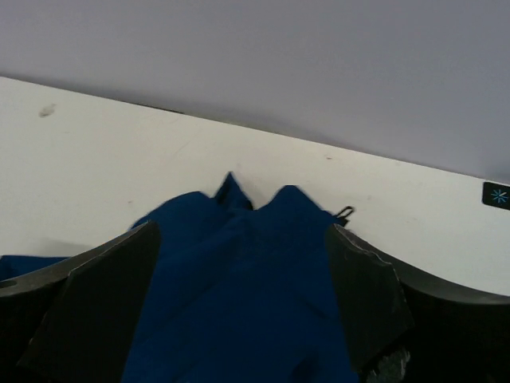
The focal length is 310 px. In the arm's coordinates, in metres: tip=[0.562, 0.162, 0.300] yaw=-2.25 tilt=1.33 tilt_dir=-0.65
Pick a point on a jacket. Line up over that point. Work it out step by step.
Jacket: pixel (239, 295)
Spot straight below the gripper: (275, 295)
Offset right in the picture ≈ -0.038 m
Offset up in the picture ≈ 0.000 m
Picture right, in the arm's axes = (cos(yaw), sin(yaw)) = (cos(-2.25), sin(-2.25)) = (-0.628, -0.778)
Picture up, in the arm's axes = (-sin(yaw), cos(yaw)) = (0.778, -0.628)
Move = offset right × picture right + offset up × picture up = -0.038 × (-0.628, -0.778) + 0.000 × (0.778, -0.628) = (0.024, 0.030) m
Goal = tip + move = (0.562, 0.162) + (0.024, 0.030) = (0.586, 0.192) m
Distance to move = √(0.024² + 0.030²) = 0.038 m
Lined up to begin with (within 0.02 m)? 0.038 ≥ 0.02, so no
